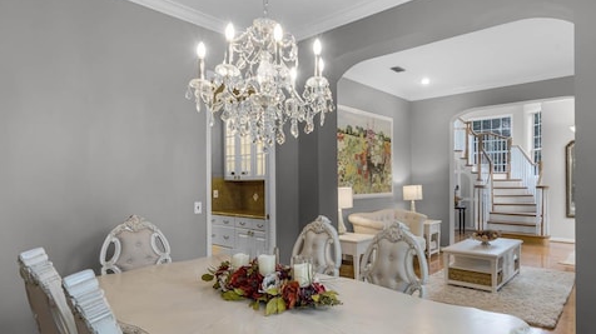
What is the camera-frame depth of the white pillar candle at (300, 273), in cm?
167.3
